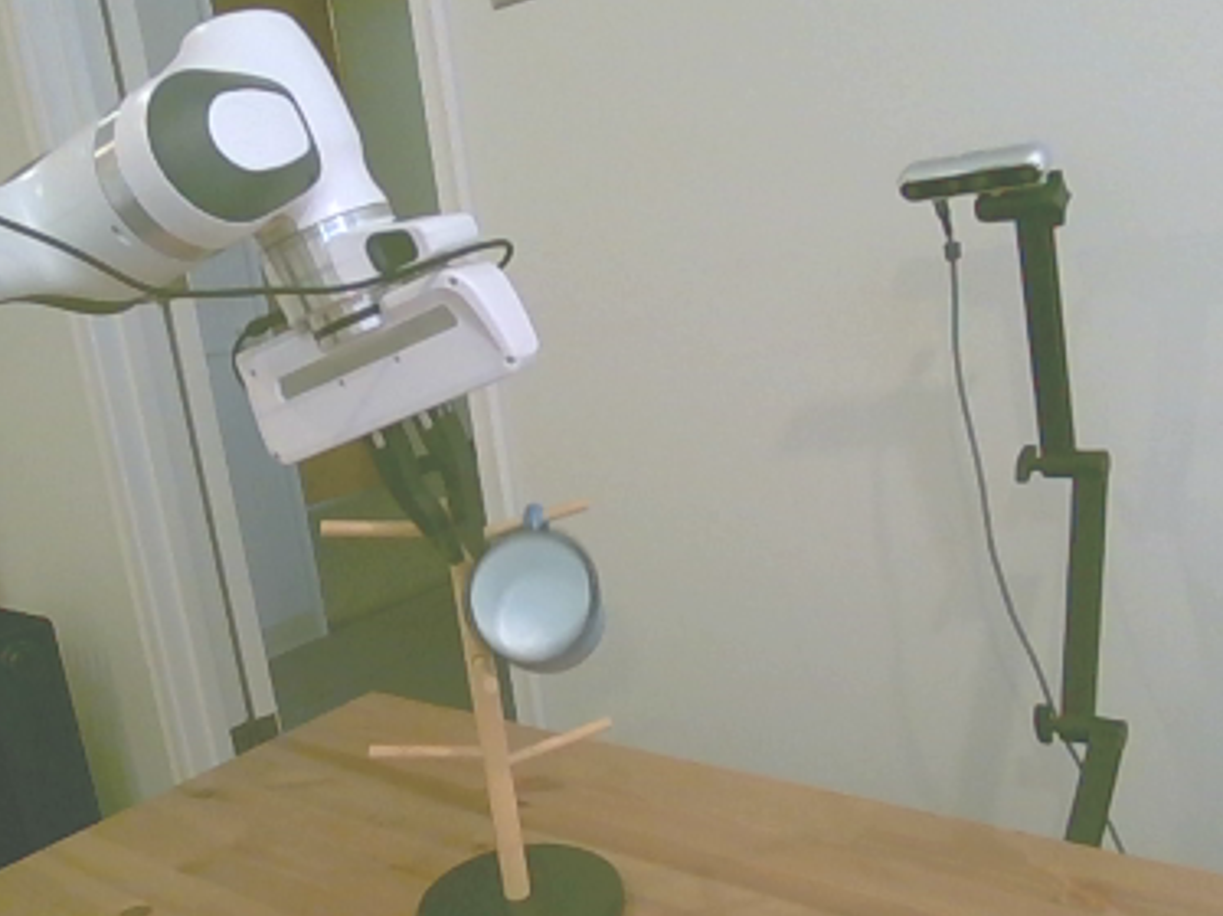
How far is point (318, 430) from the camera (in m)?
0.829
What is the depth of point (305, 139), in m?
0.724
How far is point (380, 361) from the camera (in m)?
0.795
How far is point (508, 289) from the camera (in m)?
0.772
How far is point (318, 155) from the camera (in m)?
0.733
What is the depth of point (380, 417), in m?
0.808
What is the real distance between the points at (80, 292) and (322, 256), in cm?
14.0
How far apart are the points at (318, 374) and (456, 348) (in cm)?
10.3
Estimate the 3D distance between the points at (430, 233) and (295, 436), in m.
0.175
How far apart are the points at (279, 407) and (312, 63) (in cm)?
21.1
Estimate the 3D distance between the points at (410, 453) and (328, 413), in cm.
5.8
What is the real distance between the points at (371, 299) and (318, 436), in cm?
10.2
